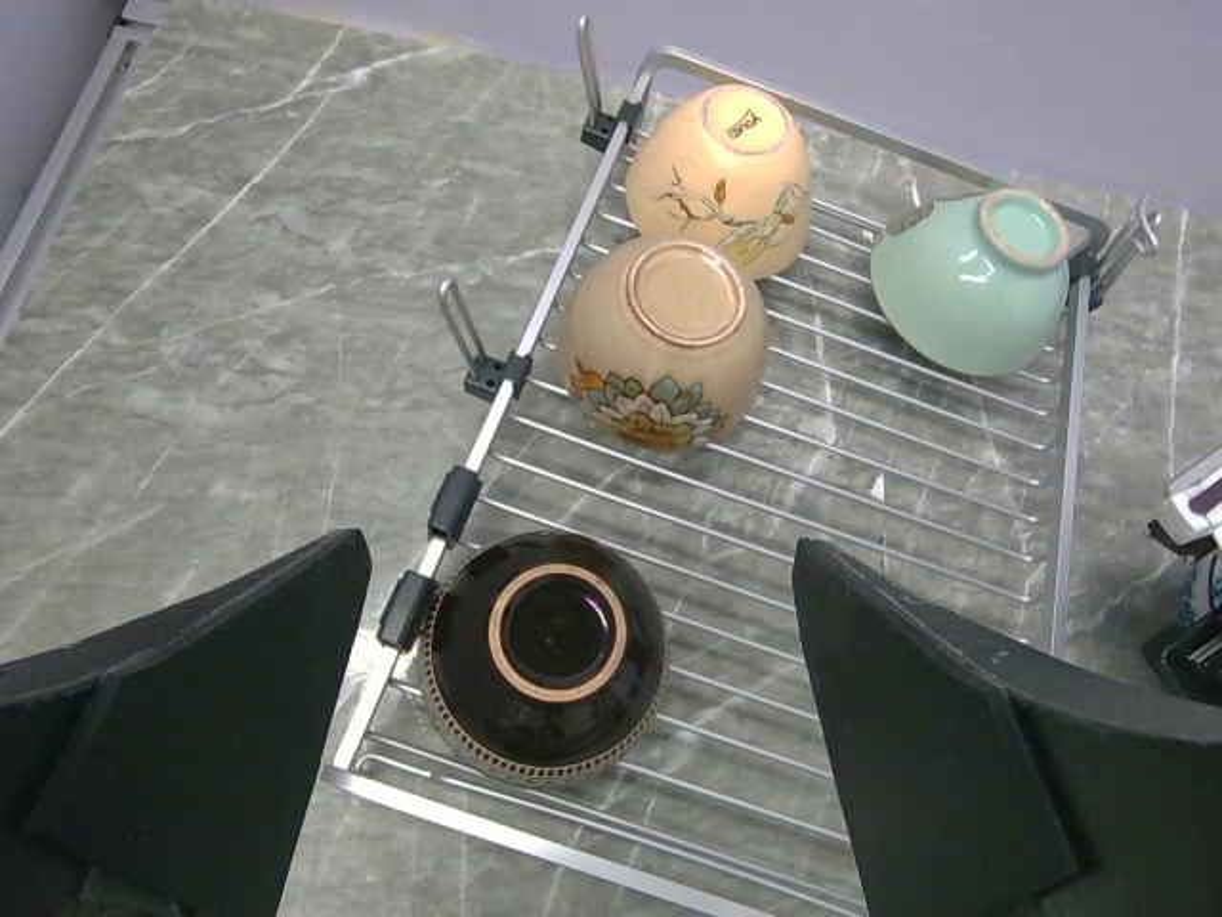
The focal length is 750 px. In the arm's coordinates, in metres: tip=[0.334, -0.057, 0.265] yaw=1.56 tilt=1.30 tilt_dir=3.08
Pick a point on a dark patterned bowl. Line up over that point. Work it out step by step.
Dark patterned bowl: at (545, 639)
Spot straight below the gripper: (521, 664)
Error right in the image ≈ 0.009 m
Error up in the image ≈ 0.010 m
Image right, in the arm's axes = (cos(yaw), sin(yaw)) = (cos(1.56), sin(1.56)) = (0.011, 1.000)
Image up, in the arm's axes = (-sin(yaw), cos(yaw)) = (-1.000, 0.011)
Move = error right × image right + error up × image up = 0.009 × (0.011, 1.000) + 0.010 × (-1.000, 0.011) = (-0.010, 0.009) m
New position = tip + move = (0.334, -0.057) + (-0.010, 0.009) = (0.324, -0.048) m
Length of the move = √((-0.010)² + 0.009²) = 0.013 m
Lined up already (within 0.02 m)? 0.013 < 0.02, so yes
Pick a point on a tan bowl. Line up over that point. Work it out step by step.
Tan bowl: at (718, 176)
Spot straight below the gripper: (521, 664)
Error right in the image ≈ 0.089 m
Error up in the image ≈ 0.253 m
Image right, in the arm's axes = (cos(yaw), sin(yaw)) = (cos(1.56), sin(1.56)) = (0.011, 1.000)
Image up, in the arm's axes = (-sin(yaw), cos(yaw)) = (-1.000, 0.011)
Move = error right × image right + error up × image up = 0.089 × (0.011, 1.000) + 0.253 × (-1.000, 0.011) = (-0.252, 0.092) m
New position = tip + move = (0.334, -0.057) + (-0.252, 0.092) = (0.082, 0.035) m
Length of the move = √((-0.252)² + 0.092²) = 0.268 m
Lined up already (within 0.02 m)? 0.268 ≥ 0.02, so no
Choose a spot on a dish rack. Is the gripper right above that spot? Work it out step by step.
Dish rack: at (936, 472)
Spot straight below the gripper: (521, 664)
Error right in the image ≈ 0.257 m
Error up in the image ≈ 0.141 m
Image right, in the arm's axes = (cos(yaw), sin(yaw)) = (cos(1.56), sin(1.56)) = (0.011, 1.000)
Image up, in the arm's axes = (-sin(yaw), cos(yaw)) = (-1.000, 0.011)
Move = error right × image right + error up × image up = 0.257 × (0.011, 1.000) + 0.141 × (-1.000, 0.011) = (-0.138, 0.259) m
New position = tip + move = (0.334, -0.057) + (-0.138, 0.259) = (0.196, 0.202) m
Length of the move = √((-0.138)² + 0.259²) = 0.293 m
Lined up (within 0.02 m)? 0.293 ≥ 0.02, so no
